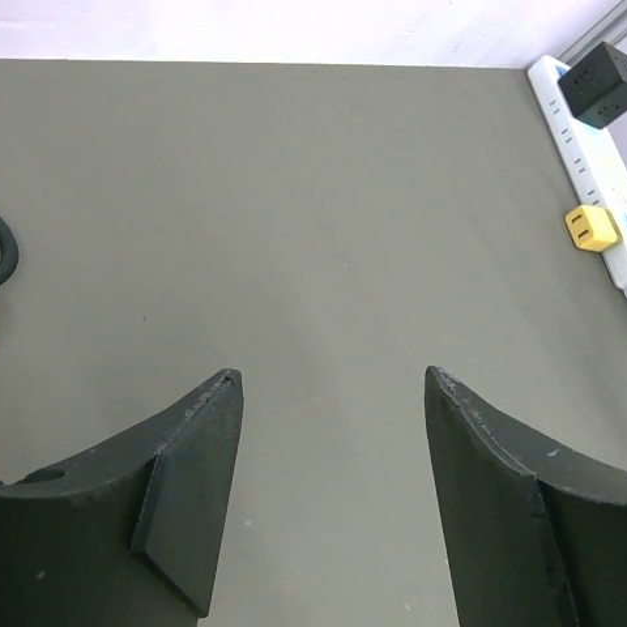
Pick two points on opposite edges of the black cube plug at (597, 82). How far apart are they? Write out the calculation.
True span ≈ 7.9 cm
Edge pixels: (581, 60), (622, 114)
Span in pixels = sqrt((622 - 581)^2 + (114 - 60)^2) = 68 px
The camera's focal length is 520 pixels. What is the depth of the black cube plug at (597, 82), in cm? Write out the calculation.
Distance = focal length * true span / span in pixels = 520 * 7.9 / 68 = 60.4 cm
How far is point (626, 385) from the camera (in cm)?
46.5
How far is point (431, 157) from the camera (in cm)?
45.8
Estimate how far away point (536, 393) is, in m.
0.394
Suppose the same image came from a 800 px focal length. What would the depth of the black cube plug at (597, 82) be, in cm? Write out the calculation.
Distance = focal length * true span / span in pixels = 800 * 7.9 / 68 = 92.9 cm
